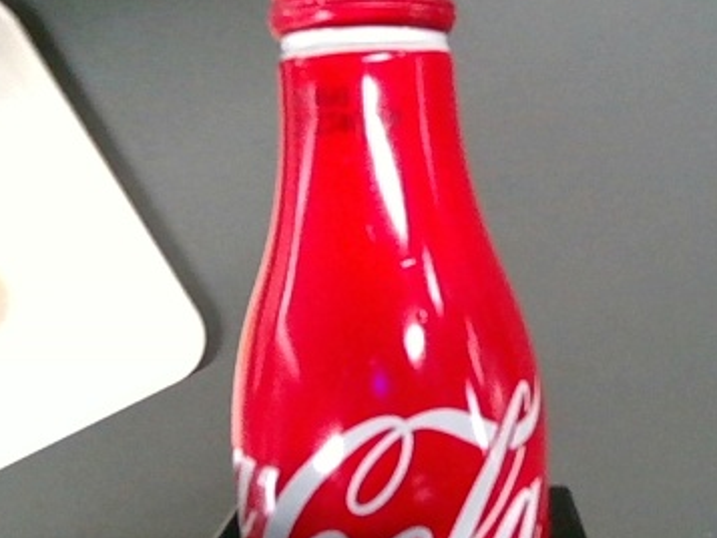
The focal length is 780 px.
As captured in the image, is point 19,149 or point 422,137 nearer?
point 422,137

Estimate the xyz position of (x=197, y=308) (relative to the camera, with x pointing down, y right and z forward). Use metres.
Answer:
(0.025, -0.102, 0.515)

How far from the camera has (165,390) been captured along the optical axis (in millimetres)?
531

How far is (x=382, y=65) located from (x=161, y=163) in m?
0.402

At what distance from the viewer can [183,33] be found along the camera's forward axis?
47.1cm

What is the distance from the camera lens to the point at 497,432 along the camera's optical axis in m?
0.112

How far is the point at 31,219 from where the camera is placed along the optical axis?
1.656 ft

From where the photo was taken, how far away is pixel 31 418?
54.0 centimetres

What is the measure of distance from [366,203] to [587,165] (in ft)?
1.299

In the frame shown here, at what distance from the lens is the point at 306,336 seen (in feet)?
0.372

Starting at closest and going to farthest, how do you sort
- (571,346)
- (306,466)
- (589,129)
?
1. (306,466)
2. (589,129)
3. (571,346)

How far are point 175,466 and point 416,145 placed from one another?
479 mm

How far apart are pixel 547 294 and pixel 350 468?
409mm

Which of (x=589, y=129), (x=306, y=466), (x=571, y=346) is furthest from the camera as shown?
(x=571, y=346)

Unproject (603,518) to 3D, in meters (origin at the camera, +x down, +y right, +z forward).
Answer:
(0.180, 0.176, 0.540)

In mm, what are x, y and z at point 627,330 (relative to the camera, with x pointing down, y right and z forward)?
(41, 180, 502)

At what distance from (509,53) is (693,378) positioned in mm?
253

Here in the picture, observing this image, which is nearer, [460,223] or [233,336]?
[460,223]

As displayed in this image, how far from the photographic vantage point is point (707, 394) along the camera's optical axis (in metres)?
0.512

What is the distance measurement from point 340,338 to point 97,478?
492 mm

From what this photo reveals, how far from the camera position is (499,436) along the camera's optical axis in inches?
4.41

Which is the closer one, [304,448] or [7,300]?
[304,448]

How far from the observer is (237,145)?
19.13 inches
